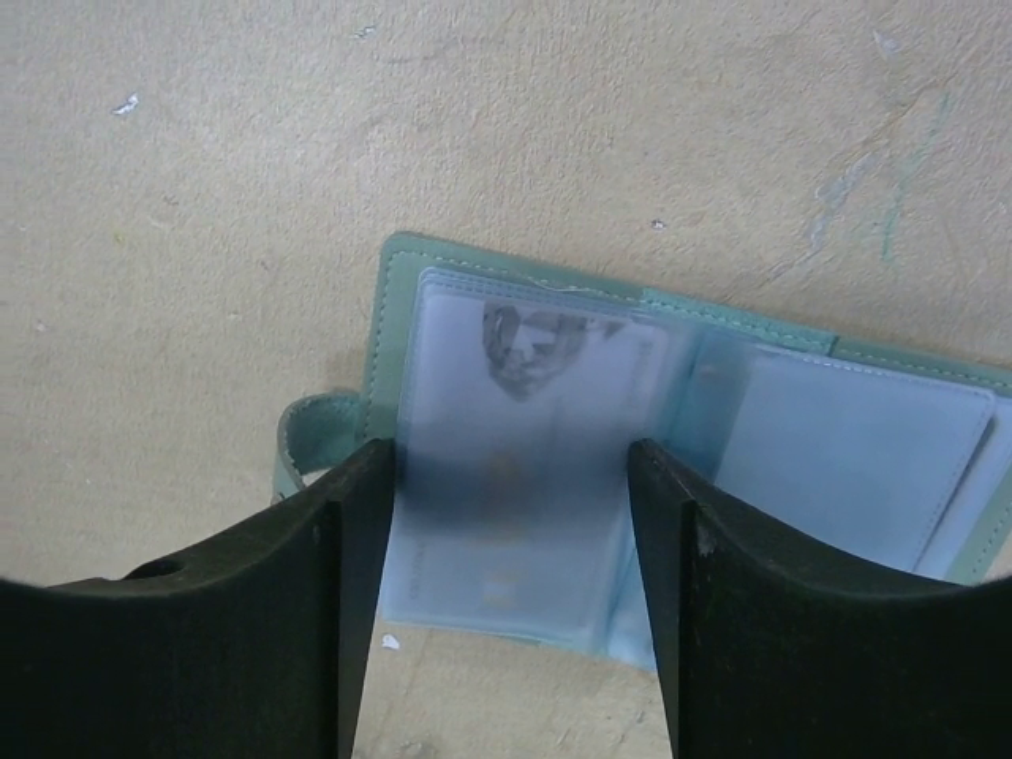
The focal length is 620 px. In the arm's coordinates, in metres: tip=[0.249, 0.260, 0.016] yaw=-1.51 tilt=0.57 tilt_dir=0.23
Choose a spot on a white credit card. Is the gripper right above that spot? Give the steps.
White credit card: pixel (532, 386)
Spot straight below the gripper: (511, 453)
Error right in the image: about 0.005 m
Error up in the image: about 0.018 m
Image right, in the arm's axes = (cos(yaw), sin(yaw)) = (cos(-1.51), sin(-1.51)) = (0.061, -0.998)
Image up, in the arm's axes = (-sin(yaw), cos(yaw)) = (0.998, 0.061)
Move = error right * image right + error up * image up = 0.005 * (0.061, -0.998) + 0.018 * (0.998, 0.061) = (0.018, -0.004) m
Goal = tip + move = (0.249, 0.260) + (0.018, -0.004) = (0.267, 0.256) m
Length of the move = sqrt(0.018^2 + (-0.004)^2) = 0.018 m
Lined up (within 0.02 m)? 0.018 < 0.02, so yes
